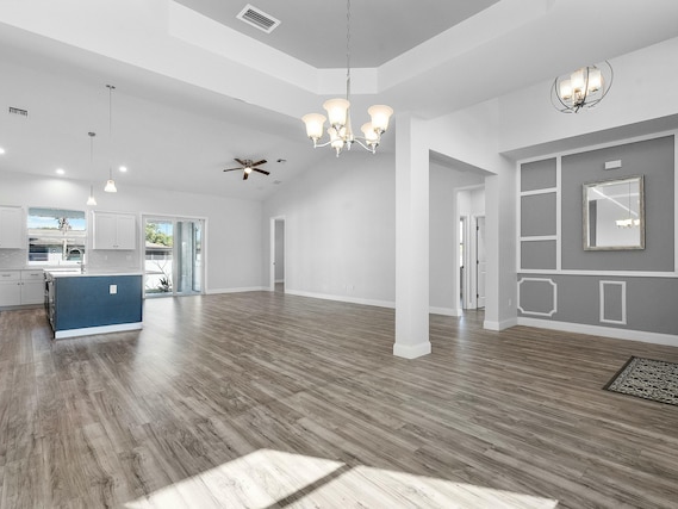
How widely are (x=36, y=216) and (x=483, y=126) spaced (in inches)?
370

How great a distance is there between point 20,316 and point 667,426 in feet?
30.4

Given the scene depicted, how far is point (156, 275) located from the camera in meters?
10.0

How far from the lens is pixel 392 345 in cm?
442

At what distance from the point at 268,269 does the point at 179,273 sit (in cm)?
263

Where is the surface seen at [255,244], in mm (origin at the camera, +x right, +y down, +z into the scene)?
(-2731, -311, 11222)

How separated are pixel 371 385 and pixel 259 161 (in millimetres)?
6667

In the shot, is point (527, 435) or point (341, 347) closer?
point (527, 435)

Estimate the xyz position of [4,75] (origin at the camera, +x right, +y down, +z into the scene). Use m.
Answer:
(-4.65, -2.49, 4.82)

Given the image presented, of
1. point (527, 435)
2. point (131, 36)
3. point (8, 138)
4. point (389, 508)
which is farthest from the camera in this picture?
point (8, 138)

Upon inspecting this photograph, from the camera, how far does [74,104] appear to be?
5.56 metres

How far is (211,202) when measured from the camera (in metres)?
10.3

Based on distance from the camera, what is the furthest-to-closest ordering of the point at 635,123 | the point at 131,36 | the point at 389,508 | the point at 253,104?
1. the point at 635,123
2. the point at 253,104
3. the point at 131,36
4. the point at 389,508

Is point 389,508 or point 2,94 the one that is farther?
point 2,94

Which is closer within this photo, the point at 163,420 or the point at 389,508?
the point at 389,508

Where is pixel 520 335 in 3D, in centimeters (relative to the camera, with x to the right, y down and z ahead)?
(262, 117, 485)

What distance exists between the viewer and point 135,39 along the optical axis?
109 inches

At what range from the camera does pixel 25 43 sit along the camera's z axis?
2.52m

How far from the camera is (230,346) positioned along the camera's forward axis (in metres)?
4.35

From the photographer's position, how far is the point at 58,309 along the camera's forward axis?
4.79 metres

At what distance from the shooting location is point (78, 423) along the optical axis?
2.34 meters

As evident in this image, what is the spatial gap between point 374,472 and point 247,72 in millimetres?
3504

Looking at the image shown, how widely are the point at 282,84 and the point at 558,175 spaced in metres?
4.36
